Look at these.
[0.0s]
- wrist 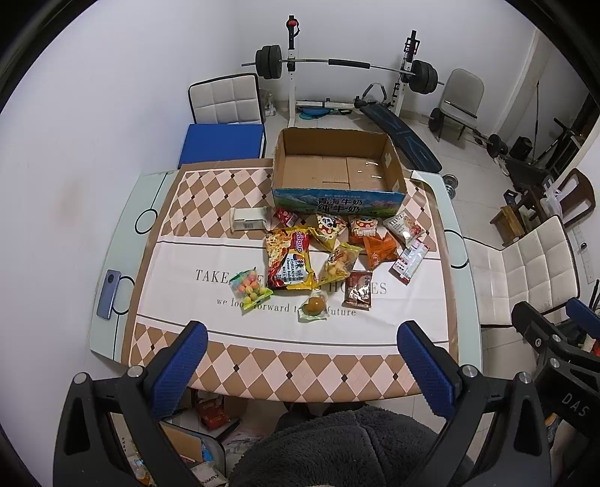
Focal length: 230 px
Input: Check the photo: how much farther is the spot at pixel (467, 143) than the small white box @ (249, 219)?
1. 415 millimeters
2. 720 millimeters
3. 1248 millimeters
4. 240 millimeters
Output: 3
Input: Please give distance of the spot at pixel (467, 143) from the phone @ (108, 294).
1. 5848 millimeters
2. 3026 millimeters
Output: 2
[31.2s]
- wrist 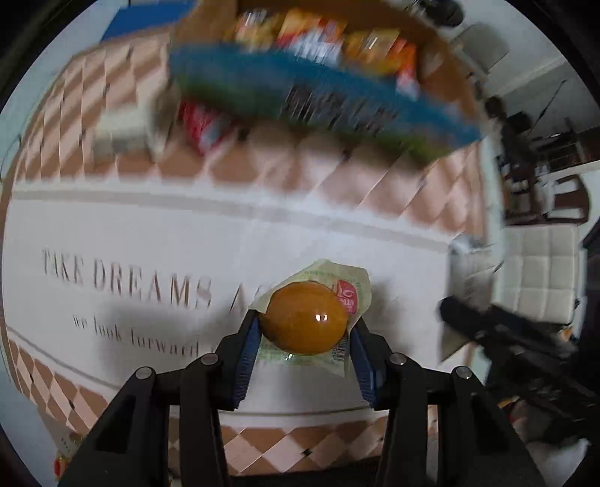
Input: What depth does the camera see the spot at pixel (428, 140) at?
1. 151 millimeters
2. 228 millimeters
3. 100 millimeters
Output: 2
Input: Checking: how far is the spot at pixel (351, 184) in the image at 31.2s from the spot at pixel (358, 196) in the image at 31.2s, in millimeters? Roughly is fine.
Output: 14 millimeters
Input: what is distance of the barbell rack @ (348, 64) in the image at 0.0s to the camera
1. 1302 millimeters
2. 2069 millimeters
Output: 1
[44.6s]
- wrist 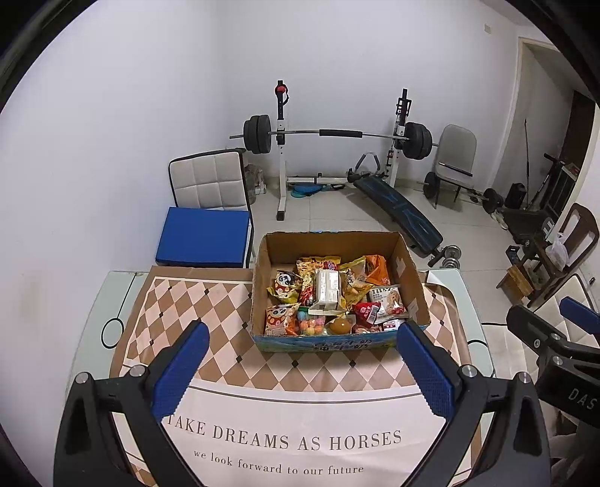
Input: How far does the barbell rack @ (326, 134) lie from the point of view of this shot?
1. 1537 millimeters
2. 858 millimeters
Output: 1
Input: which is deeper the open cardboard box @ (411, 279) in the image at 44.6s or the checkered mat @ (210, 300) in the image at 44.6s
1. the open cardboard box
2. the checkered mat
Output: 2
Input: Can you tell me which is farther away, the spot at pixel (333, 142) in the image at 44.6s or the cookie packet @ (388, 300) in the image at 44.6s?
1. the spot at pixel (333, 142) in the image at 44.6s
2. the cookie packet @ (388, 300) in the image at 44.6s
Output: 1
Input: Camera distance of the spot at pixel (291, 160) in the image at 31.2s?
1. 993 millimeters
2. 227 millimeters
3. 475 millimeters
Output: 2
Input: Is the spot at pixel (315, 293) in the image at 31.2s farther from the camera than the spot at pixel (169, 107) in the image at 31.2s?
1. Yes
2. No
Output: 2
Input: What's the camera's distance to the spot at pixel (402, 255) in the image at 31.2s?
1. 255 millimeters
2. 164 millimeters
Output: 1
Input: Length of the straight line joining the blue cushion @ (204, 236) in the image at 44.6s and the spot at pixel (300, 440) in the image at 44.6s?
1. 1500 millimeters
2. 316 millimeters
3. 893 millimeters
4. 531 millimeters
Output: 3
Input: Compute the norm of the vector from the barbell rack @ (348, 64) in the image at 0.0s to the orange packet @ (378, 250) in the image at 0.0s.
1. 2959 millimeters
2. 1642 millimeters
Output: 2
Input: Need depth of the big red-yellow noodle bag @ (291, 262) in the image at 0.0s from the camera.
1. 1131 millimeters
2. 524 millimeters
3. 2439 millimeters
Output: 2
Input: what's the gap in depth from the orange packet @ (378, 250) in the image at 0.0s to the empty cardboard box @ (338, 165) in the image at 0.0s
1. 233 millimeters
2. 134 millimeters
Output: 2
